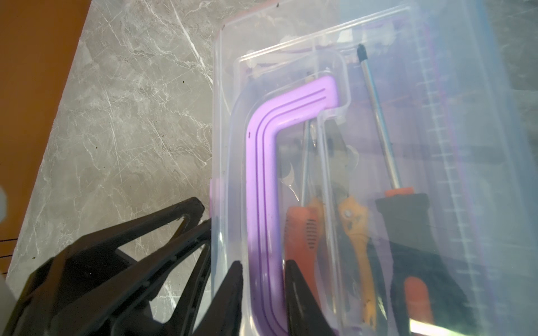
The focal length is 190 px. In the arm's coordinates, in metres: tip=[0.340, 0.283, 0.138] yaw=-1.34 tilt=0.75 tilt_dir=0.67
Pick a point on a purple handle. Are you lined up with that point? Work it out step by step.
Purple handle: pixel (298, 106)
Going straight down, the gripper lands at: (260, 270)
Offset right in the image: about 0.022 m
Offset up in the image: about 0.079 m
Image right, in the arm's axes = (cos(yaw), sin(yaw)) = (cos(-1.34), sin(-1.34)) = (0.229, -0.973)
Image up, in the arm's axes = (-sin(yaw), cos(yaw)) = (0.973, 0.229)
Move = offset right * image right + offset up * image up = 0.022 * (0.229, -0.973) + 0.079 * (0.973, 0.229) = (0.082, -0.003) m
Goal = tip + move = (0.340, 0.283) + (0.082, -0.003) = (0.422, 0.280) m
Length of the move = sqrt(0.082^2 + (-0.003)^2) = 0.082 m
Lined up (within 0.02 m)? 0.082 >= 0.02, so no
